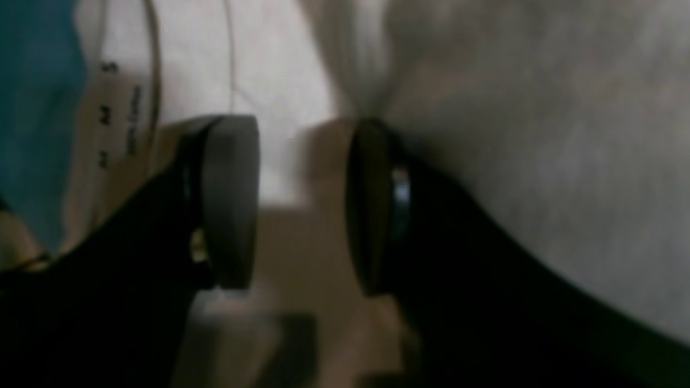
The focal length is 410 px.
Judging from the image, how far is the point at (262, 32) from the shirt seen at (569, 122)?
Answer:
~8.6 centimeters.
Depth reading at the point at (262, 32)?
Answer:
~11.7 centimeters.
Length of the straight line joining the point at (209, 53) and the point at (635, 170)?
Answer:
~11.5 centimeters.
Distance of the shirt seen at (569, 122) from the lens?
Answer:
~10.3 centimeters.
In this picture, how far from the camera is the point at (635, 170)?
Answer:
~10.1 centimeters.
